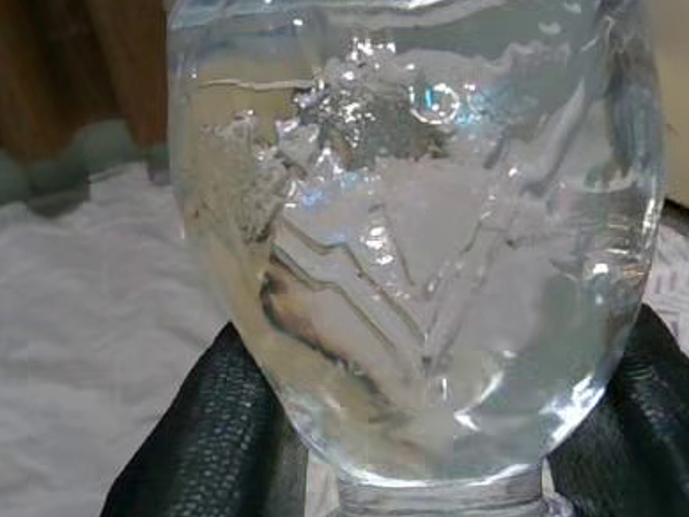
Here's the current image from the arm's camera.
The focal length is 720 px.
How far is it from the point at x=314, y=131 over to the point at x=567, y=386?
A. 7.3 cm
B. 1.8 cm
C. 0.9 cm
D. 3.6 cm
D
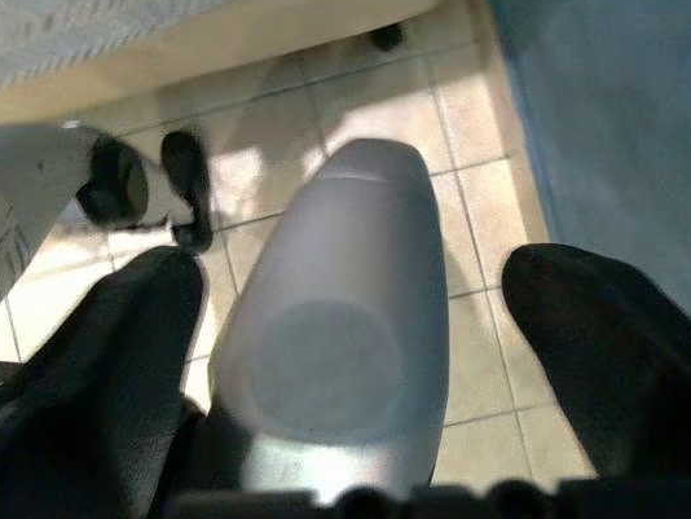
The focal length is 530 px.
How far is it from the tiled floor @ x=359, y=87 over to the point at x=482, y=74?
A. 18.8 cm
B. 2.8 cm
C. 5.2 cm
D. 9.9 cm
A
